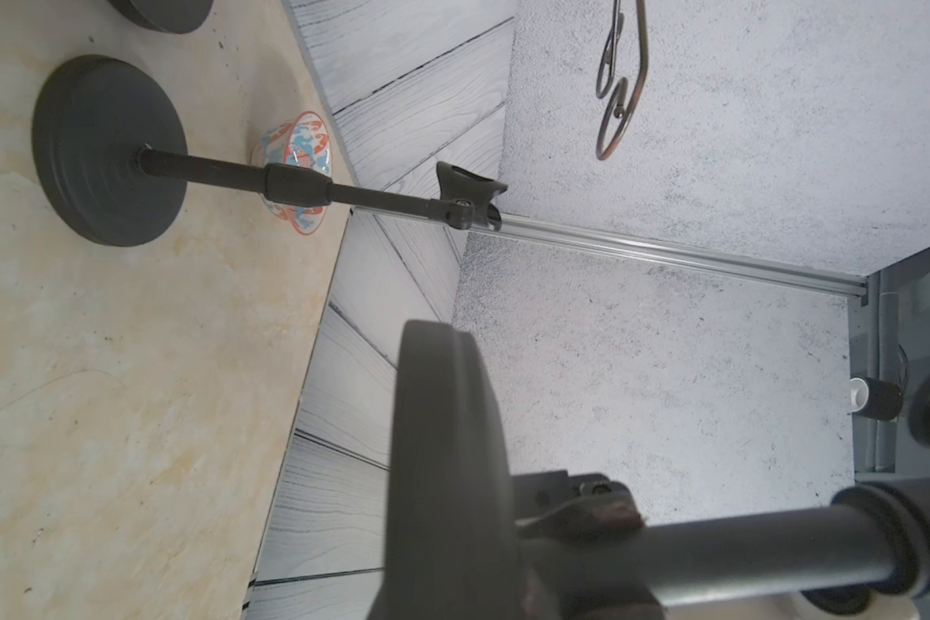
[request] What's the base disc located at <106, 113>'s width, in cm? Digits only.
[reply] 10.1
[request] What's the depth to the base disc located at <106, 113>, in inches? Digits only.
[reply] 11.3
